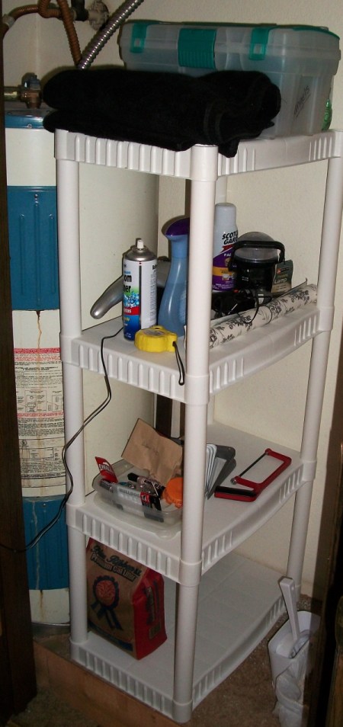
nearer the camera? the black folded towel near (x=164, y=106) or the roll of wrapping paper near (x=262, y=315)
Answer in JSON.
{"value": "black folded towel"}
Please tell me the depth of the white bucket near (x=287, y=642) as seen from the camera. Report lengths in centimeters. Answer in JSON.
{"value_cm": 270}
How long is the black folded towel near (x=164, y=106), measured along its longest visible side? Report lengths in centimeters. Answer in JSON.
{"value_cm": 46}
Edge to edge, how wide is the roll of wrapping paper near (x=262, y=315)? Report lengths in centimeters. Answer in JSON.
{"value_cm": 4}
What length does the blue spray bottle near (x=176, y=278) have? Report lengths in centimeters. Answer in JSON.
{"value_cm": 25}
